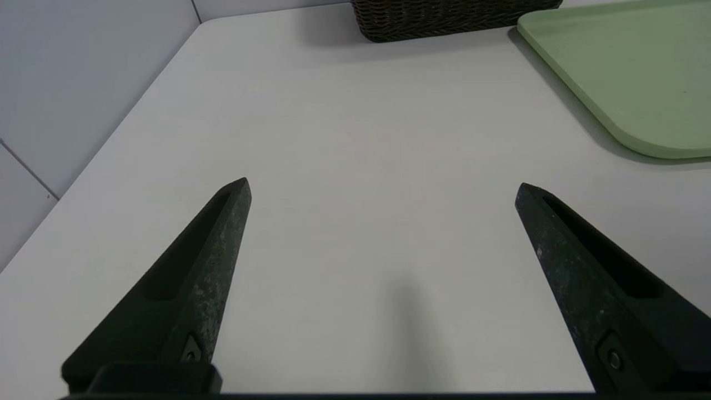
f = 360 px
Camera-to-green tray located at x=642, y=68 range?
327 mm
